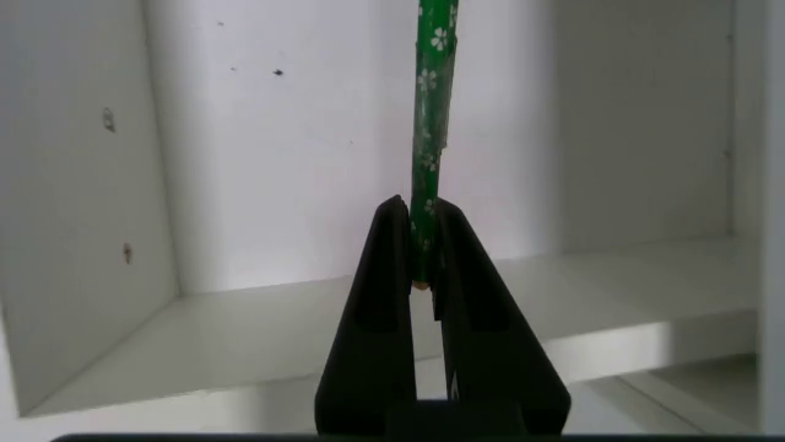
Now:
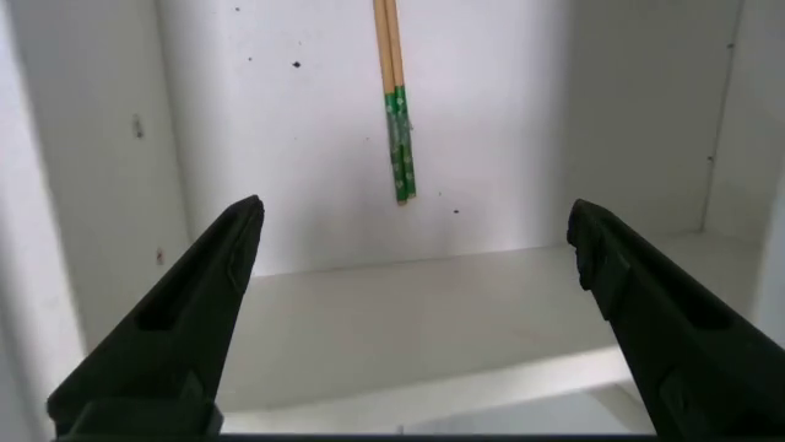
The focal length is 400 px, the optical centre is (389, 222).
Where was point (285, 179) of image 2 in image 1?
[268, 188]
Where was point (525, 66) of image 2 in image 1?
[512, 65]
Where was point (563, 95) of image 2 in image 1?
[555, 92]
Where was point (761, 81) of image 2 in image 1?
[770, 67]
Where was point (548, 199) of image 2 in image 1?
[550, 203]
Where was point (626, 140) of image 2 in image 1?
[629, 138]
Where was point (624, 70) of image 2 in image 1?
[618, 65]
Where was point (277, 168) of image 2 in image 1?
[260, 177]
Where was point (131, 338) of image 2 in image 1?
on the gripper
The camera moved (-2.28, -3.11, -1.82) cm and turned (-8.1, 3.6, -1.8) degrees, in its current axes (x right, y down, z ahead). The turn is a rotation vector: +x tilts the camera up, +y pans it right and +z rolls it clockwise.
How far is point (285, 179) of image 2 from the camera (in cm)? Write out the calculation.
In image 1: (268, 188)
Lens distortion: small
Without the rotation = (268, 188) rotated by (8.1, -3.6, 1.8) degrees = (239, 124)
Disparity in y = 124 − 179 = -55 px
Pixels from centre = 124 − 222 = -98 px
Depth = (focal length × move down − pixels from centre × move ahead) / disparity = (400 × (-3.11) − (-98) × (-1.82)) / (-55) = (-1244 − 178.36) / (-55) = -1422.36 / (-55) = 25.9 cm
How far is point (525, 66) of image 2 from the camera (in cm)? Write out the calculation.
In image 1: (512, 65)
Lens distortion: small
Without the rotation = (512, 65) rotated by (8.1, -3.6, 1.8) degrees = (498, 3)
Disparity in y = 3 − 66 = -63 px
Pixels from centre = 3 − 222 = -219 px
Depth = (focal length × move down − pixels from centre × move ahead) / disparity = (400 × (-3.11) − (-219) × (-1.82)) / (-63) = (-1244 − 398.58) / (-63) = -1642.58 / (-63) = 26.1 cm
